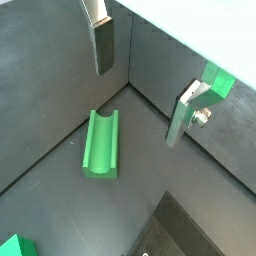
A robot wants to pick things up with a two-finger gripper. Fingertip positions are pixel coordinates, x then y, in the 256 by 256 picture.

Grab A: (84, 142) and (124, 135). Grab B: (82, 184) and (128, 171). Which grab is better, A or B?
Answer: A

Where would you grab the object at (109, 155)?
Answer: [[84, 144], [123, 145]]

